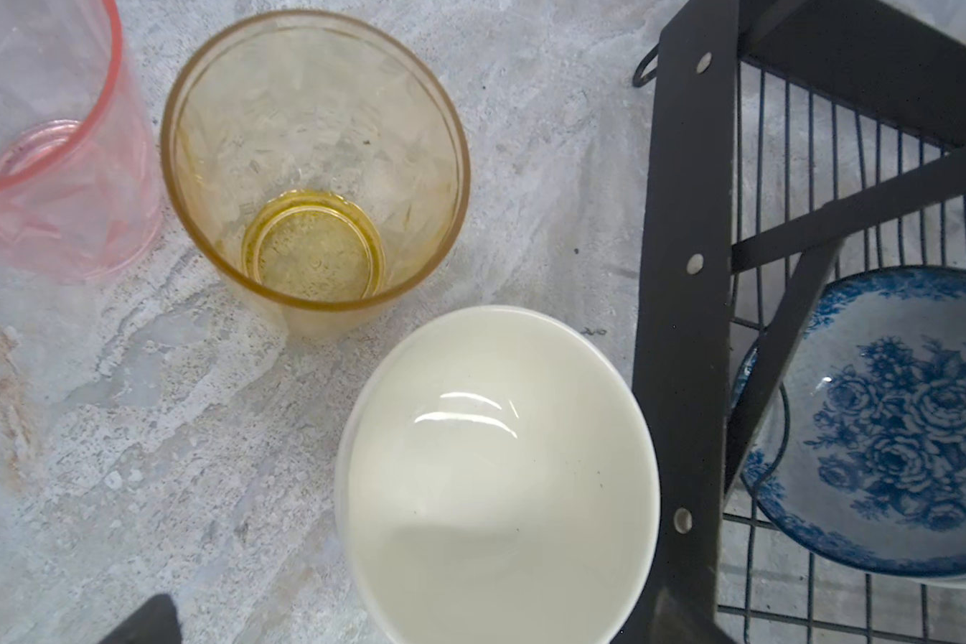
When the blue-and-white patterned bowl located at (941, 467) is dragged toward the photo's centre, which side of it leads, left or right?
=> Left.
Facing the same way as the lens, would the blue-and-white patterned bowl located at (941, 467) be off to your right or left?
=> Right.
